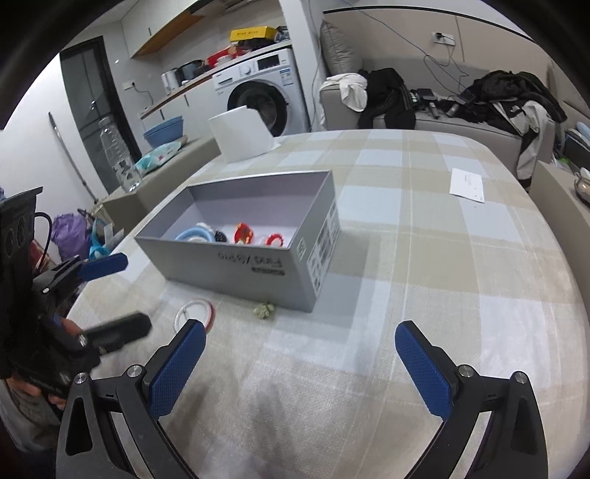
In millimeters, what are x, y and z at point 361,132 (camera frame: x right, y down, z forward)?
(138, -286, 460)

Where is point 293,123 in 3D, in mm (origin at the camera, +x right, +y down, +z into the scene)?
(-54, -843, 1275)

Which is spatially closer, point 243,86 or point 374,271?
point 374,271

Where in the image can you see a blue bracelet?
(194, 234)

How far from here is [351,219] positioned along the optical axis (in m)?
0.233

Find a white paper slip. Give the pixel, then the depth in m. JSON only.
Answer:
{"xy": [467, 184], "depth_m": 0.238}

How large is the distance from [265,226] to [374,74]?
133.2 cm

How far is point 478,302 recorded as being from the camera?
13.1 cm

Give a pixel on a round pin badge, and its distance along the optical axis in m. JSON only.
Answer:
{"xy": [195, 311], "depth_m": 0.184}

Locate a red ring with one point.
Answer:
(243, 233)

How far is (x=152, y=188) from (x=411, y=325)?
1.896 ft

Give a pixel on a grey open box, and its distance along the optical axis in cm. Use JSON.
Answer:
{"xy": [236, 265], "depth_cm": 14.9}

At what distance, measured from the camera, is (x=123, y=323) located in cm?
10.1

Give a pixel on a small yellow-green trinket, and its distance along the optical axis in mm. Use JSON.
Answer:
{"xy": [264, 310], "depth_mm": 166}

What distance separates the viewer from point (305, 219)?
13.5 cm

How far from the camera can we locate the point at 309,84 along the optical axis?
1080 millimetres

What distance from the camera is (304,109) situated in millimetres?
1206

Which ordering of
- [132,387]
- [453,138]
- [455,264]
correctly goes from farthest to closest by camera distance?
[453,138] > [455,264] > [132,387]

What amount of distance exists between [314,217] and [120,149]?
1.909 ft

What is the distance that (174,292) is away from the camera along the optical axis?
8.25 inches

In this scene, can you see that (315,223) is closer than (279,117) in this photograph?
Yes

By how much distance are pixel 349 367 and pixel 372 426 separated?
0.137ft

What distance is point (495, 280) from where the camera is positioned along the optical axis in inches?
5.45
